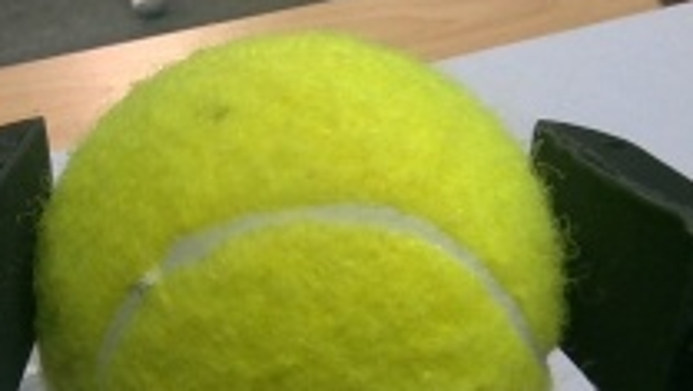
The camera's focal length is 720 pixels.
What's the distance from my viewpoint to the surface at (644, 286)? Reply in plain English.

Close to 91 mm.

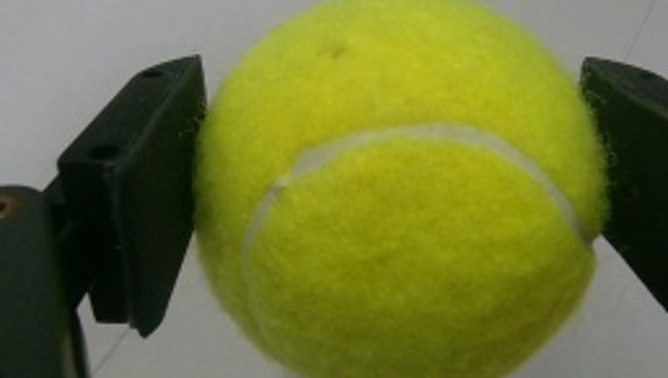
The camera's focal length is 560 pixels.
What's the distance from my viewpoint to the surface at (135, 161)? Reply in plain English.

Close to 78 mm.

